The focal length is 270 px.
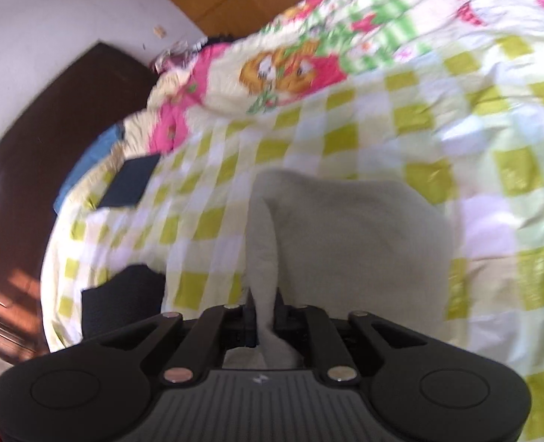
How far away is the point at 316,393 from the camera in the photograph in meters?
0.050

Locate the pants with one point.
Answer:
(356,230)

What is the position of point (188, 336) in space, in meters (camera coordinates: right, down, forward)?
(-0.023, 0.033, 0.072)

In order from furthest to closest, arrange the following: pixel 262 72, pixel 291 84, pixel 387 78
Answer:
pixel 262 72
pixel 291 84
pixel 387 78

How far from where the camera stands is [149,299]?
402 mm

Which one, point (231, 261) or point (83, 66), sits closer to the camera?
point (231, 261)

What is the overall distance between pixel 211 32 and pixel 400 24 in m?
2.035

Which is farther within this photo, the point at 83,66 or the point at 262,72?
the point at 83,66

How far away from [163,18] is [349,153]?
2111 millimetres

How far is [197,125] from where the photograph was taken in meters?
0.685

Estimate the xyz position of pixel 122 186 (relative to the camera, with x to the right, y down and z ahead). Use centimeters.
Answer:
(-44.4, -10.7, 74.3)

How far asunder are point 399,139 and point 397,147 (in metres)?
0.013

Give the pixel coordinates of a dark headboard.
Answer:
(21, 163)

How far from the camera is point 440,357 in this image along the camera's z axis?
58 mm

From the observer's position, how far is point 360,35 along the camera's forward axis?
19.09 inches

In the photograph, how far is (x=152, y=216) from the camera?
57.8cm

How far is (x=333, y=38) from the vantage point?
1.820ft

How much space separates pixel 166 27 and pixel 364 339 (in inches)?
88.91

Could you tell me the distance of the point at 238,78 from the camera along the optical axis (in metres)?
0.745
